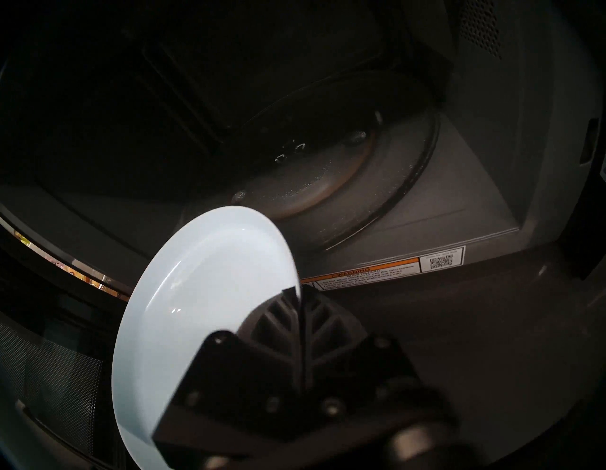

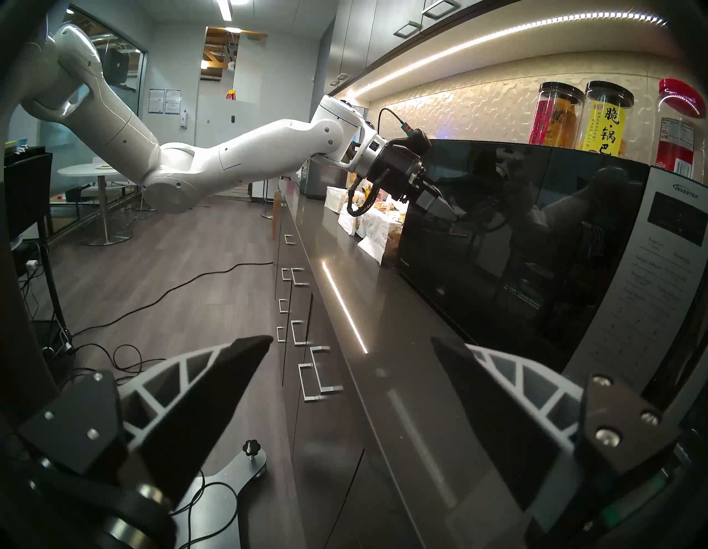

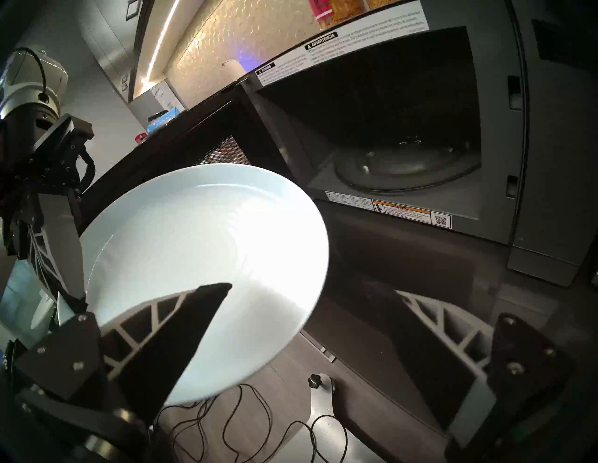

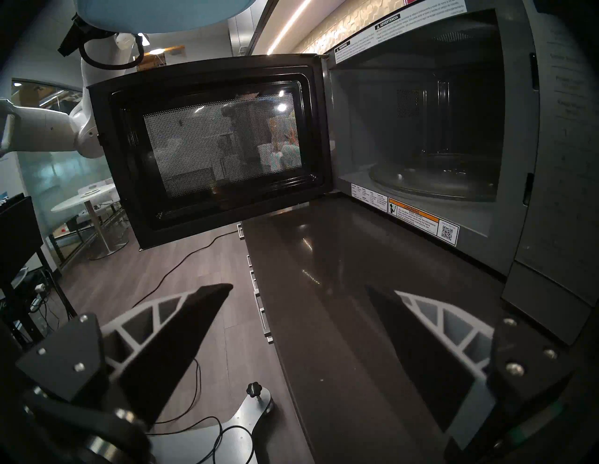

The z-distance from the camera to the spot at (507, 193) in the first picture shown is 13 cm.
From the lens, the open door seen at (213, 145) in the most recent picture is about 41 cm away.
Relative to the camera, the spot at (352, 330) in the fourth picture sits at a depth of 20 cm.
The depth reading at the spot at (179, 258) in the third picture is 16 cm.
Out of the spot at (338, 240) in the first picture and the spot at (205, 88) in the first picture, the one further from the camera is the spot at (205, 88) in the first picture.
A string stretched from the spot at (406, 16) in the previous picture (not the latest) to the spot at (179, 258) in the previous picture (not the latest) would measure 28 cm.
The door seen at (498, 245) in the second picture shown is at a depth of 37 cm.
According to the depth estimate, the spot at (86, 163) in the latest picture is 317 cm from the camera.
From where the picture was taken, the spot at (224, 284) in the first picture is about 17 cm away.
